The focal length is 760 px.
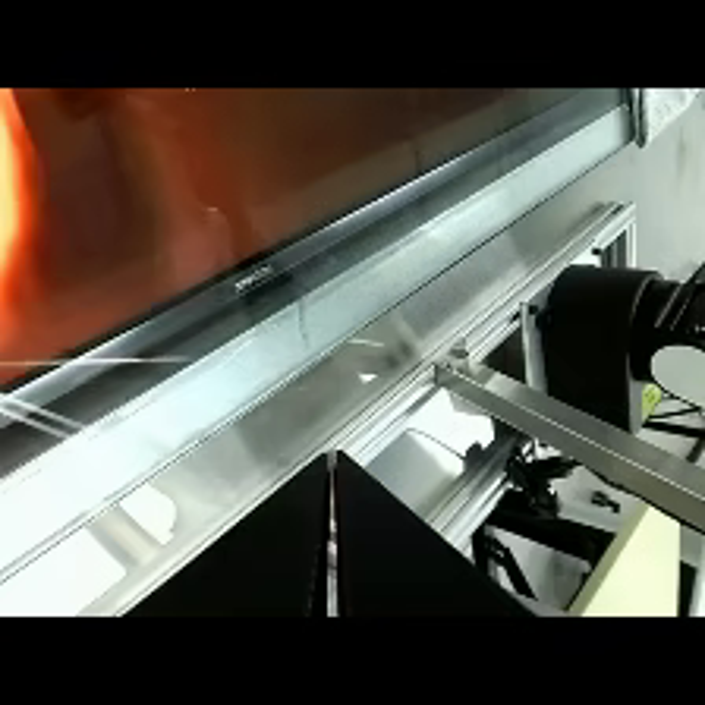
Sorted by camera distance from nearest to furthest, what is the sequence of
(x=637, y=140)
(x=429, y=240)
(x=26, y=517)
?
(x=26, y=517) < (x=429, y=240) < (x=637, y=140)

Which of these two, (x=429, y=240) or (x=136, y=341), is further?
(x=429, y=240)

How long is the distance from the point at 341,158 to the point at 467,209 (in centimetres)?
14.2

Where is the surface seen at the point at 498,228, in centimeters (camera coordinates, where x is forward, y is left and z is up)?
(57.5, -12.9, 10.4)

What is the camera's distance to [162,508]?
1.223 feet

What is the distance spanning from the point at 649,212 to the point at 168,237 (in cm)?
62.9

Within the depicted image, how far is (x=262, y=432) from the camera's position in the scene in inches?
16.57

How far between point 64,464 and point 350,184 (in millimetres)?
223

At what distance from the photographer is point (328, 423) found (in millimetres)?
461

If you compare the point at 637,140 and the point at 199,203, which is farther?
the point at 637,140

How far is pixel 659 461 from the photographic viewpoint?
0.389 meters

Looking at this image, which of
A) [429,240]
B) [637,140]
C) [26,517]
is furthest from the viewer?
[637,140]

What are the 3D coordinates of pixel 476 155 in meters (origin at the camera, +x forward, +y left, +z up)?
(0.533, -0.104, 0.147)

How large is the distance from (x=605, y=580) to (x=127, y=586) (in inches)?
24.05

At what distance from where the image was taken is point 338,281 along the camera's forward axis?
1.458 feet

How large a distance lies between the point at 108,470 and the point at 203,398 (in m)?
0.061

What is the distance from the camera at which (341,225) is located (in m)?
0.438

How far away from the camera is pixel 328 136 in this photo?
41.6 cm

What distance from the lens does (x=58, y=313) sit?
31.4cm

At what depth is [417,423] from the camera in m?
0.521

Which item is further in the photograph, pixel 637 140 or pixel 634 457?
pixel 637 140

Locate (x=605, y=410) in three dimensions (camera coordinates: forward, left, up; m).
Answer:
(0.619, -0.227, -0.038)

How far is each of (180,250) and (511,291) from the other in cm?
32.0
